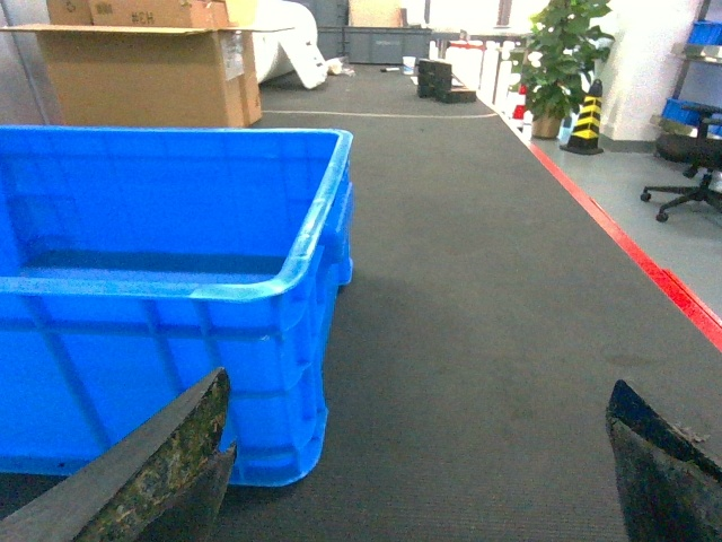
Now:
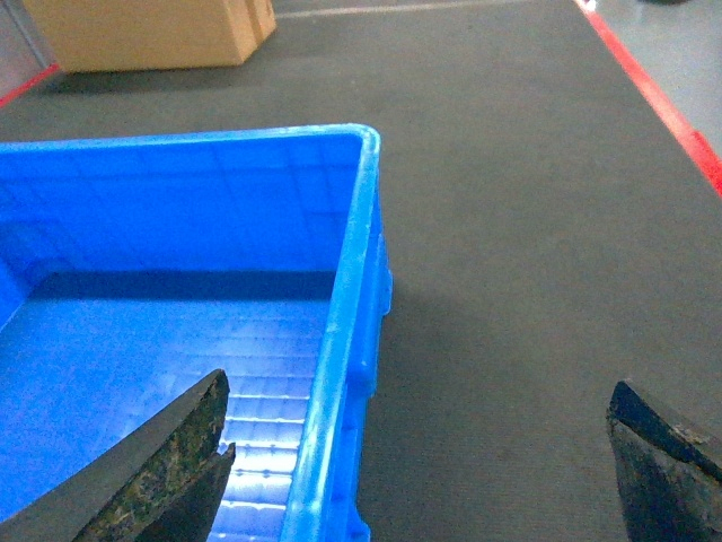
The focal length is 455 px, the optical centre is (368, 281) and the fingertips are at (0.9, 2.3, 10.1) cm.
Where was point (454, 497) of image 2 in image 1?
[398, 395]
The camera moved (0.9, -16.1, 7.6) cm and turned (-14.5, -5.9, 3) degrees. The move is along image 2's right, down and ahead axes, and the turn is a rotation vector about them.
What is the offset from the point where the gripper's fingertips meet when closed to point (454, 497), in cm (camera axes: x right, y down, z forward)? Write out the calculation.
In image 1: (398, 395)
Lens distortion: small
Corrected for the turn = (398, 395) rotated by (14.5, 5.9, -3) degrees = (447, 275)
Disparity in y = 275 - 497 = -222 px
Pixels from centre = 275 - 281 = -6 px
Depth = (focal length * move down - pixels from centre * move ahead) / disparity = (455 * (-16.1) - (-6) * 7.6) / (-222) = (-7325.5 - (-45.6)) / (-222) = -7279.9 / (-222) = 32.8 cm
Right of the camera = (x - centre x) * depth / focal length = (454 - 368) * 32.8 / 455 = 6.2 cm
Down from the camera = (y - centre y) * depth / focal length = (497 - 281) * 32.8 / 455 = 15.6 cm
Offset = (right, down, depth) - fingertips = (6.2, 15.6, 32.8) - (0.9, 2.3, 10.1) = (5.3, 13.3, 22.7) cm
Would the fingertips close on that exact spot? no
